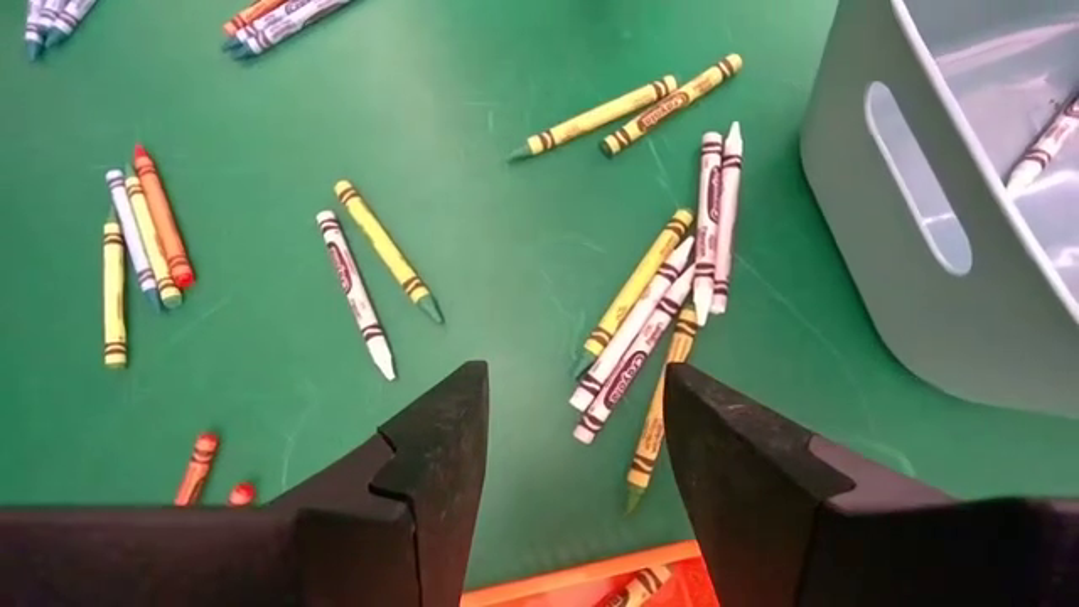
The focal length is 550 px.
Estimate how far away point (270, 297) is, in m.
0.275
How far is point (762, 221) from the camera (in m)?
0.250
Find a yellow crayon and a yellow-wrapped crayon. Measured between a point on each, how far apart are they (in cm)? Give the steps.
Yellow crayon: at (698, 86), depth ≈ 26.4 cm
Yellow-wrapped crayon: at (113, 241), depth ≈ 28.9 cm
Gap in the image plane ≈ 31.1 cm
Depth gap = 28.9 − 26.4 = 2.5 cm
Total distance = √(gap in the image plane² + depth gap²) = √(31.1² + 2.5²) = 31.2 cm
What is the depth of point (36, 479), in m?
0.269
